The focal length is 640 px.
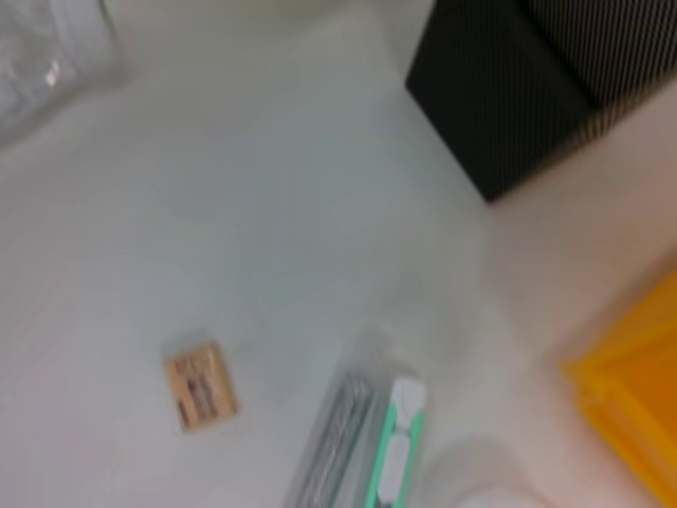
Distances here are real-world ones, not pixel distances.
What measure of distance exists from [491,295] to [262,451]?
4.69 inches

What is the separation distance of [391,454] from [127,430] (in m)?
0.109

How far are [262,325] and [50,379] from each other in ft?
0.293

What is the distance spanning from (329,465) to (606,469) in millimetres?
119

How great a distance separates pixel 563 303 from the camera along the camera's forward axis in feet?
0.942

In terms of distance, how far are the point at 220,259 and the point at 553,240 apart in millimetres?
150

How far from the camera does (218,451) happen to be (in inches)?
10.47

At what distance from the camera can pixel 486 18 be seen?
0.722 feet

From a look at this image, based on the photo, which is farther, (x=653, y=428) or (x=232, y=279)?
(x=232, y=279)

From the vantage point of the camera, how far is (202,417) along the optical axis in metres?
0.261

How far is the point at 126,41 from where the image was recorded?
0.298 metres

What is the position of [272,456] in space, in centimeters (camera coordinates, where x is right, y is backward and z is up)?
(-3.0, -26.7, -8.3)

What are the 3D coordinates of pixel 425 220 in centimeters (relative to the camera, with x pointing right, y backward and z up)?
(3.6, -29.0, 1.6)

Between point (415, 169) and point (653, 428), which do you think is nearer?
point (653, 428)

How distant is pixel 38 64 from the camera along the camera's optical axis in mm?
293

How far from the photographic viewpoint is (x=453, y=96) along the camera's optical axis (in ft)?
0.877

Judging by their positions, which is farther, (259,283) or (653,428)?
(259,283)

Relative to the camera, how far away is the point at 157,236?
0.923 feet

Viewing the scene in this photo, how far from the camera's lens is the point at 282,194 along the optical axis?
28.8cm

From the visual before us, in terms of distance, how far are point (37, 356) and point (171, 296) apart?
59mm

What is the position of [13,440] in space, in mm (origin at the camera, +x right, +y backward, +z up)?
(-135, -262, -75)
